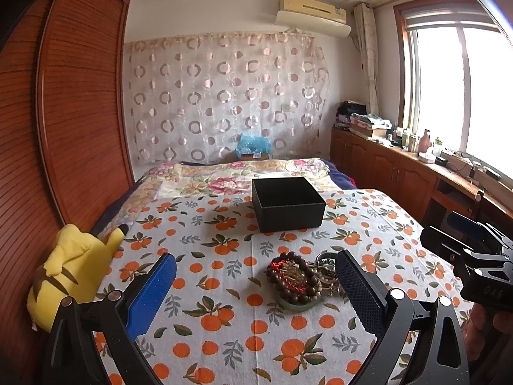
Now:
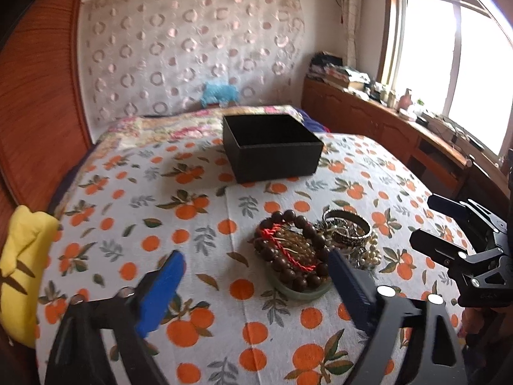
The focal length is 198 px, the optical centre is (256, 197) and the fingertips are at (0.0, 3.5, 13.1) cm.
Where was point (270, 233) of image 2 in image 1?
[277, 265]
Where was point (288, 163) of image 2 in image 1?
[298, 218]
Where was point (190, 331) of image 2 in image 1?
[216, 322]
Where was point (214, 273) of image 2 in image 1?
[238, 289]
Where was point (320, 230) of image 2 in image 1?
[315, 266]
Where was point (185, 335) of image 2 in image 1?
[213, 324]
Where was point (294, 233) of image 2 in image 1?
[294, 267]
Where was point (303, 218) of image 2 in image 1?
[300, 257]
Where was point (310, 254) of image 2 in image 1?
[303, 281]
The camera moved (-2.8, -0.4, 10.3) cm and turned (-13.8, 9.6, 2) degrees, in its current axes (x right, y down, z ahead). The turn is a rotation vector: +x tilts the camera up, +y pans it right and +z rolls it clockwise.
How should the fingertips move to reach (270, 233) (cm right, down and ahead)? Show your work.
In image 1: (277, 265)
Lens distortion: small
With the camera's turn undone = (277, 265) rotated by (13.8, -9.6, -2) degrees = (245, 214)
Parallax in x = 245 − 270 = -25 px
Pixels from centre = 245 − 256 = -11 px
Depth = (focal length × move right − pixels from centre × move ahead) ÷ parallax = (198 × (-2.8) − (-11) × 10.3) ÷ (-25) = (-554.4 − (-113.3)) ÷ (-25) = -441.1 ÷ (-25) = 17.6 cm
Right of the camera = (x − centre x) × depth ÷ focal length = (270 − 256) × 17.6 ÷ 198 = 1.2 cm
Down from the camera = (y − centre y) × depth ÷ focal length = (233 − 197) × 17.6 ÷ 198 = 3.2 cm
From the fingertips = (right, down, depth) − fingertips = (1.2, 3.2, 17.6) − (0.0, 3.5, 13.1) = (1.2, -0.3, 4.5) cm
If I closed now, would that point be between the fingertips? no
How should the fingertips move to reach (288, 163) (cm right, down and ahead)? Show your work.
In image 1: (298, 218)
Lens distortion: small
With the camera's turn undone = (298, 218) rotated by (13.8, -9.6, -2) degrees = (264, 169)
Parallax in x = 264 − 288 = -24 px
Pixels from centre = 264 − 256 = 8 px
Depth = (focal length × move right − pixels from centre × move ahead) ÷ parallax = (198 × (-2.8) − 8 × 10.3) ÷ (-24) = (-554.4 − 82.4) ÷ (-24) = -636.8 ÷ (-24) = 26.5 cm
Right of the camera = (x − centre x) × depth ÷ focal length = (288 − 256) × 26.5 ÷ 198 = 4.3 cm
Down from the camera = (y − centre y) × depth ÷ focal length = (163 − 197) × 26.5 ÷ 198 = -4.6 cm
From the fingertips = (right, down, depth) − fingertips = (4.3, -4.6, 26.5) − (0.0, 3.5, 13.1) = (4.3, -8.1, 13.4) cm
If I closed now, would that point be between the fingertips? no
